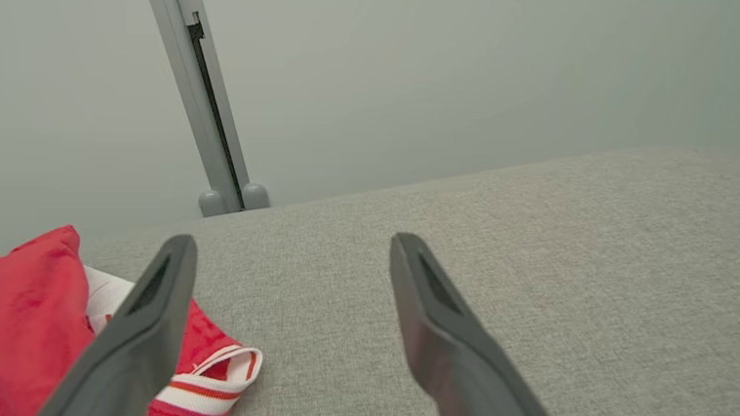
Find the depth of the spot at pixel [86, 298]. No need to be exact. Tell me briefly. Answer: Around 260 millimeters.
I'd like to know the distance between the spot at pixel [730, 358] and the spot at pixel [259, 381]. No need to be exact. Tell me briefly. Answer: It's about 208 millimeters.
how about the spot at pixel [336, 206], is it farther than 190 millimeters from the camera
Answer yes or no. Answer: Yes
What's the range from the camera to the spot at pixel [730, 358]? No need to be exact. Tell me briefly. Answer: Close to 234 millimeters.
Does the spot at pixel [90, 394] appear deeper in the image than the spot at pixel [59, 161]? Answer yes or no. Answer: No
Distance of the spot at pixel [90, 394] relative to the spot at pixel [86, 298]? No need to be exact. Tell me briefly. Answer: About 235 millimeters apart.
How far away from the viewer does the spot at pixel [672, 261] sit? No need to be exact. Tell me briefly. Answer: The camera is 298 millimeters from the spot at pixel [672, 261].
